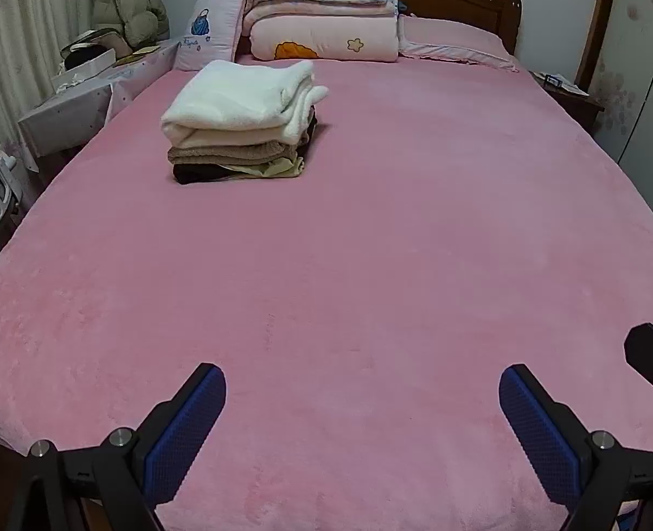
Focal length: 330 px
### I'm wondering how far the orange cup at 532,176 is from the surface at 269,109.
The camera can't see the orange cup from here.

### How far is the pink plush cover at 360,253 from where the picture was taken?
0.447 metres

